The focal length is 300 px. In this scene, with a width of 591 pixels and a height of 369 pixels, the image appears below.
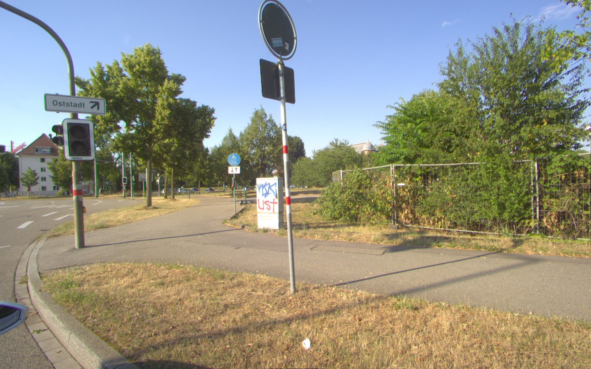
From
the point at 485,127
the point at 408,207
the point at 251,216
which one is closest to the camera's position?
the point at 485,127

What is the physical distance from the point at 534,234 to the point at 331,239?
4.85m

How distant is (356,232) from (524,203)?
412 cm

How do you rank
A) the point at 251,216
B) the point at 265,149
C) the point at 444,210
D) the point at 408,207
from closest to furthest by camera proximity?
the point at 444,210, the point at 408,207, the point at 251,216, the point at 265,149

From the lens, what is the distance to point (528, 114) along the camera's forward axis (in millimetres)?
7559

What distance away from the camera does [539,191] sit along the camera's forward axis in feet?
28.7

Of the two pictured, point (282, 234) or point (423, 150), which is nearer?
point (282, 234)

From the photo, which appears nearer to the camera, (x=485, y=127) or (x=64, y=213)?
(x=485, y=127)

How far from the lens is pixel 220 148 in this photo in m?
41.3

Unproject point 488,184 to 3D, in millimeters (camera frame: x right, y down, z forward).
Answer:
(4987, -156, 7839)

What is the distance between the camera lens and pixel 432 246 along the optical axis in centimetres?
636

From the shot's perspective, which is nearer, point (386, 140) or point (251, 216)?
point (386, 140)

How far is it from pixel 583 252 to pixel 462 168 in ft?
11.1

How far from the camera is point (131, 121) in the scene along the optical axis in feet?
56.7

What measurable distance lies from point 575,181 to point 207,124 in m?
16.6

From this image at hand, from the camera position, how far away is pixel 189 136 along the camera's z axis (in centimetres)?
1790

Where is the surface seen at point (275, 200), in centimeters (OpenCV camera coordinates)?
(-60, 29, 875)

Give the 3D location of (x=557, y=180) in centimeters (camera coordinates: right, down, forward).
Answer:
(660, -24, 762)

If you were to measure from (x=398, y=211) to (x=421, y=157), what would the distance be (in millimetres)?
2521

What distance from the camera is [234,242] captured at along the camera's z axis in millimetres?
7508

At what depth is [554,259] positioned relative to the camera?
516 cm

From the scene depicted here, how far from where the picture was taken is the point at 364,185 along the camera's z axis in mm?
10941

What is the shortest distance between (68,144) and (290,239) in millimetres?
61308
